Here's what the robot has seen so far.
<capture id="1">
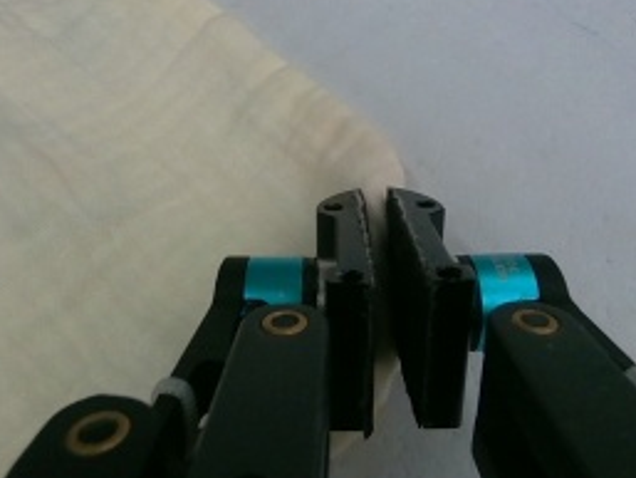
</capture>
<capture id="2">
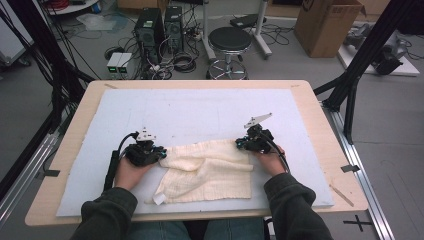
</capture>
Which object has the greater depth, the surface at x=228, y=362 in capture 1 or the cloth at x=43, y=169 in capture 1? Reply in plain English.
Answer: As for the surface at x=228, y=362 in capture 1 and the cloth at x=43, y=169 in capture 1, the farther away is the cloth at x=43, y=169 in capture 1.
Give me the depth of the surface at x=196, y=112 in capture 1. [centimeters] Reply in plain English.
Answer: The camera is separated from the surface at x=196, y=112 in capture 1 by 11.4 cm.
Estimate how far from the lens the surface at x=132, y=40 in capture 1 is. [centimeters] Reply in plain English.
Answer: Along the camera's viewing axis, the surface at x=132, y=40 in capture 1 is 12.7 cm out.
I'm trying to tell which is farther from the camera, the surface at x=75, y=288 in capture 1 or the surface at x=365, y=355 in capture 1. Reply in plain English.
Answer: Between the surface at x=365, y=355 in capture 1 and the surface at x=75, y=288 in capture 1, the one that lies farther from the camera is the surface at x=75, y=288 in capture 1.
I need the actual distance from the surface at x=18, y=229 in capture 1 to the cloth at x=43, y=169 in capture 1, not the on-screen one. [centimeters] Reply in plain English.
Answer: The distance of the surface at x=18, y=229 in capture 1 from the cloth at x=43, y=169 in capture 1 is about 1.5 cm.
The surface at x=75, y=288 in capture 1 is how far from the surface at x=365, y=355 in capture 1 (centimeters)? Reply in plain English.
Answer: The real-world distance between the surface at x=365, y=355 in capture 1 and the surface at x=75, y=288 in capture 1 is approximately 5.5 cm.
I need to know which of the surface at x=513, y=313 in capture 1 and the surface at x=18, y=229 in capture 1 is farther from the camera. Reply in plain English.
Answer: Depth comparison of the surface at x=513, y=313 in capture 1 and the surface at x=18, y=229 in capture 1: the farther is the surface at x=18, y=229 in capture 1.
